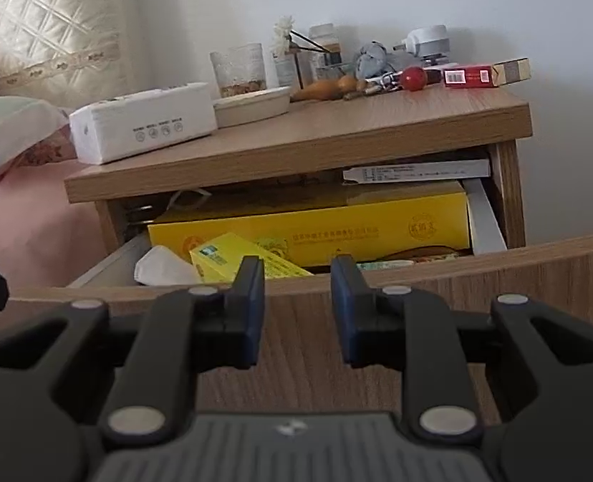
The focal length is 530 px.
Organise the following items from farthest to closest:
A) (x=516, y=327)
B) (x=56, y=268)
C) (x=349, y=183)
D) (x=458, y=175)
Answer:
1. (x=56, y=268)
2. (x=349, y=183)
3. (x=458, y=175)
4. (x=516, y=327)

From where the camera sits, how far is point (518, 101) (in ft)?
1.222

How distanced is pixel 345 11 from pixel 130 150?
0.464 m

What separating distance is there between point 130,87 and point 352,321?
0.784 m

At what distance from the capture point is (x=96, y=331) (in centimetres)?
8.3

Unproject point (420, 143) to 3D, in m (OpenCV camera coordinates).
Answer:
(0.091, -0.070, 0.380)

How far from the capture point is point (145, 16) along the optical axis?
33.15 inches

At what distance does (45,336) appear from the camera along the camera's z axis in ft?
0.272

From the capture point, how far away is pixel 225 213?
46.4 centimetres

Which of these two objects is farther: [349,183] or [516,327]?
[349,183]

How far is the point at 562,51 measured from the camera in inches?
29.13

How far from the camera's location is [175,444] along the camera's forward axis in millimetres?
58

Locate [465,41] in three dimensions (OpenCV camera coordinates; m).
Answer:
(0.269, -0.307, 0.768)

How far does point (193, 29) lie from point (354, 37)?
0.904 ft

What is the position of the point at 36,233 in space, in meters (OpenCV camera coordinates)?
(-0.277, 0.001, 0.524)

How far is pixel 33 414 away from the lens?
0.060 m

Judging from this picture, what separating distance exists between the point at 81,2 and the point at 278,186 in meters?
0.496

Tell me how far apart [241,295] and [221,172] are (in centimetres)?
32.9

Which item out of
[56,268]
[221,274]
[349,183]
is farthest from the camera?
[56,268]

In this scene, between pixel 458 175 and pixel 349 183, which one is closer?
pixel 458 175

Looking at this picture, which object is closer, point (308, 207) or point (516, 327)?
point (516, 327)

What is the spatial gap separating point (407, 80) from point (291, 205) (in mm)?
245

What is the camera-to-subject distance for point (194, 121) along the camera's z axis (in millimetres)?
541
